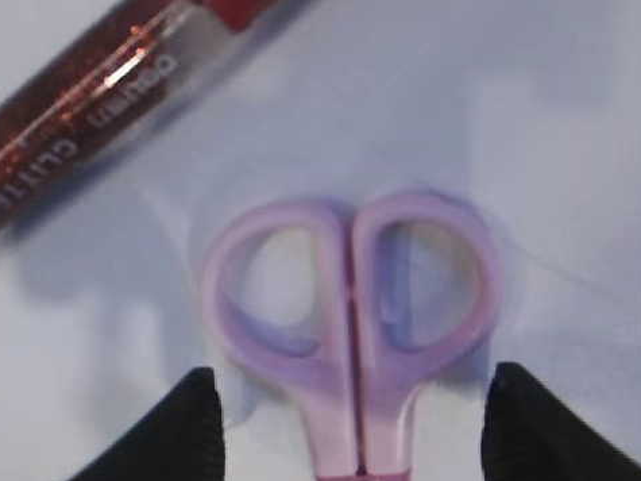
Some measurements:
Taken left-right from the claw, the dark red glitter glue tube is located 3 cm to the left.
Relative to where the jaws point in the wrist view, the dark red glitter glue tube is 6 cm up.
